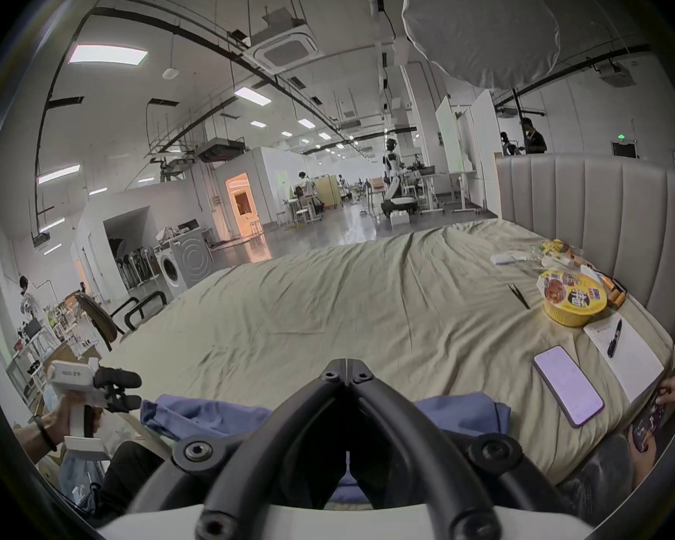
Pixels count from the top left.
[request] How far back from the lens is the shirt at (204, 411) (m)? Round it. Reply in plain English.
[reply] The depth is 0.3m.
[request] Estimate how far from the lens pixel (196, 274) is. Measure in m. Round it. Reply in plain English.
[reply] About 2.5m.
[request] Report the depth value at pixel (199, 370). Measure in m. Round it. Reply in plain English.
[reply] It's roughly 0.5m from the lens.
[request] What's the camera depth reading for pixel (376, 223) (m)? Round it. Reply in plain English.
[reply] Pixel (376, 223) sits about 4.1m away.
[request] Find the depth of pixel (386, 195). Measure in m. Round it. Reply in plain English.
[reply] Close to 4.0m.
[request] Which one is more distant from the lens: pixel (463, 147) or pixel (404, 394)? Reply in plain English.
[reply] Pixel (463, 147) is further away.
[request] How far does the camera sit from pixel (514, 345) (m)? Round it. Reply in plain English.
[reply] 0.3m.
